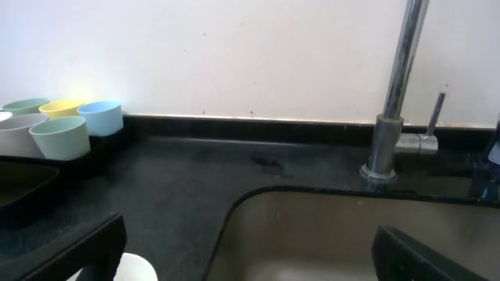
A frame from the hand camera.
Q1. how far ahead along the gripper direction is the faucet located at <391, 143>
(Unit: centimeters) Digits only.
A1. 25.5

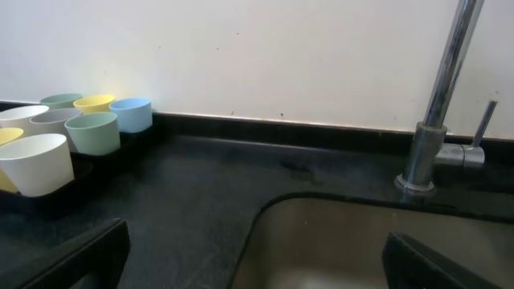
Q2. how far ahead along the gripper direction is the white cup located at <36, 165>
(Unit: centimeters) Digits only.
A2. 19.6

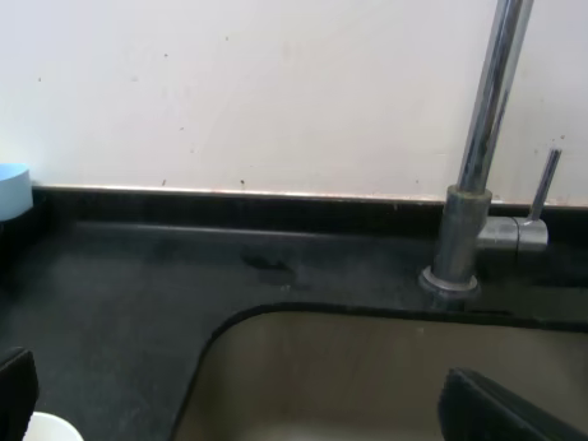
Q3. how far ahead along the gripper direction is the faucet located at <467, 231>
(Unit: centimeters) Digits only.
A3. 25.5

